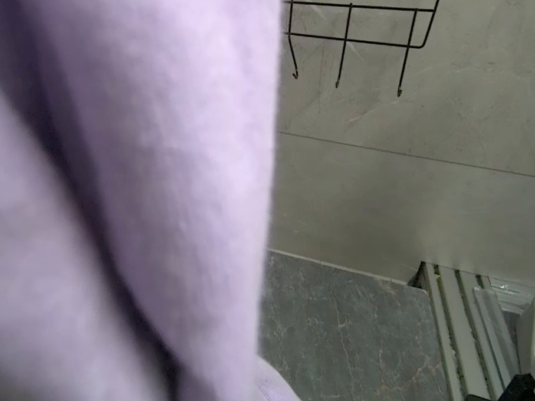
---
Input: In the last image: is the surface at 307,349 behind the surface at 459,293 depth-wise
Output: no
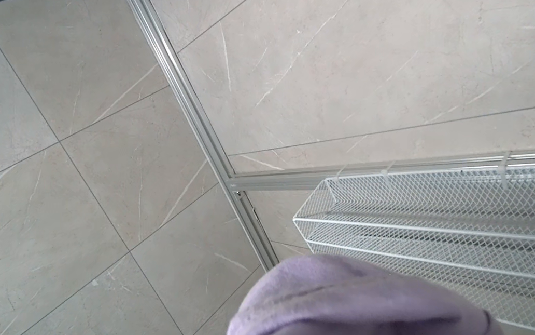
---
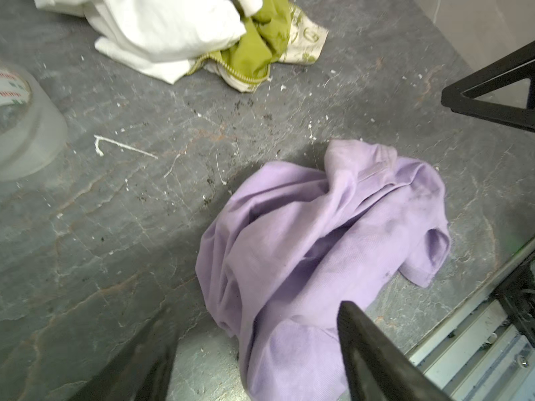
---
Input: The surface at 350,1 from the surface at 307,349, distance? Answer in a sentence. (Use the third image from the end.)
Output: I get 0.434 metres.
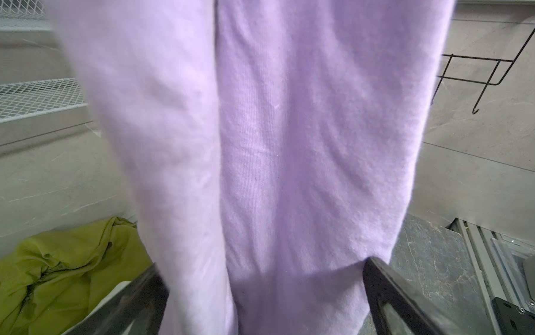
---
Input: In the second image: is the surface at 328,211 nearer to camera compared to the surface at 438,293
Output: no
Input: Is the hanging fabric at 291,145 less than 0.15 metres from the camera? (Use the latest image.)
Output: yes
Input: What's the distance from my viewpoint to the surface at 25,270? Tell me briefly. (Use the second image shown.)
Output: About 0.647 metres.
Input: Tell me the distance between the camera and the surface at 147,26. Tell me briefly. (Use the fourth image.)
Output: About 0.043 metres from the camera.
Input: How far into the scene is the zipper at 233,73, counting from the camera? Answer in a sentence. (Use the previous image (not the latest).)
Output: The zipper at 233,73 sits about 0.289 metres away.
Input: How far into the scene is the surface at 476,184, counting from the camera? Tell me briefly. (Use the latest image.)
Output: Maybe 0.517 metres.
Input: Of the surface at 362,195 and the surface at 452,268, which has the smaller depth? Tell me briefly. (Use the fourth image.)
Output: Should be the surface at 362,195.
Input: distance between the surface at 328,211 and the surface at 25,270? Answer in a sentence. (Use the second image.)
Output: I get 0.564 metres.
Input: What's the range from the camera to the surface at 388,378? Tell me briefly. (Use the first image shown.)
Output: About 0.565 metres.
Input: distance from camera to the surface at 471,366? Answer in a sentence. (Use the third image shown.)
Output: The surface at 471,366 sits about 0.269 metres away.
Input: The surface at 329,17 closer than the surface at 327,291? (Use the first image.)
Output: yes
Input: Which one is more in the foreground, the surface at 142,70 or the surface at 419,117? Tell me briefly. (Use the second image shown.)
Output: The surface at 419,117, by the look of it.
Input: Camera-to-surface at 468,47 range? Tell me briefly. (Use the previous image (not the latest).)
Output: Maybe 0.556 metres.
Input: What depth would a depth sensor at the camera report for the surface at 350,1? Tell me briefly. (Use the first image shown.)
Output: About 0.518 metres.
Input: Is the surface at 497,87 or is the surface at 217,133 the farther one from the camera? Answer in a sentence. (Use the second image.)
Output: The surface at 217,133 is further.
